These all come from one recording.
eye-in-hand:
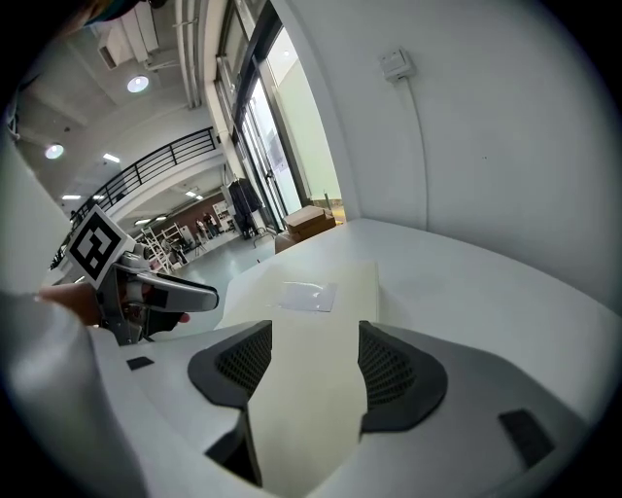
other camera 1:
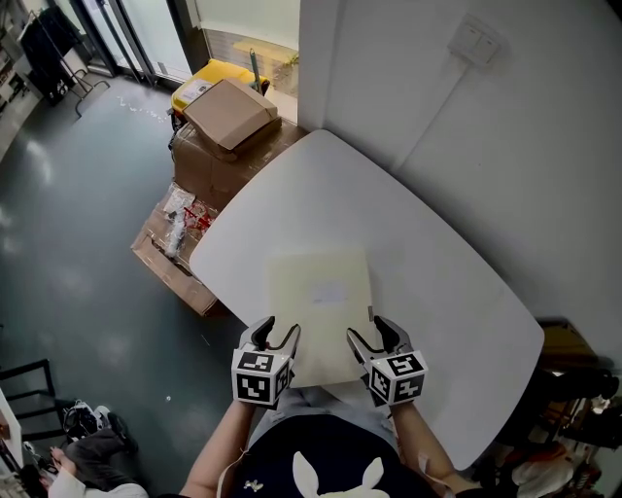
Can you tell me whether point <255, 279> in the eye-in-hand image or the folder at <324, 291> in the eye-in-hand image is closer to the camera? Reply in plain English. Of point <255, 279> in the eye-in-hand image and the folder at <324, 291> in the eye-in-hand image, nearest the camera position is the folder at <324, 291> in the eye-in-hand image.
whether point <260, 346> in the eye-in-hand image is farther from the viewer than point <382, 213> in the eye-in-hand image No
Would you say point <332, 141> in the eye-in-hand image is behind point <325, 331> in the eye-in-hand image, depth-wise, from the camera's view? Yes
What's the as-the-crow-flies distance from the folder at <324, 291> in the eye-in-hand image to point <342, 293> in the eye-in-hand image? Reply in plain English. Going straight from the folder at <324, 291> in the eye-in-hand image to point <342, 293> in the eye-in-hand image covers 2.9 centimetres.
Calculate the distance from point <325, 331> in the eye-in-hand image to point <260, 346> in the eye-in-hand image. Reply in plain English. A straight line from point <325, 331> in the eye-in-hand image to point <260, 346> in the eye-in-hand image would be 10.1 centimetres long.
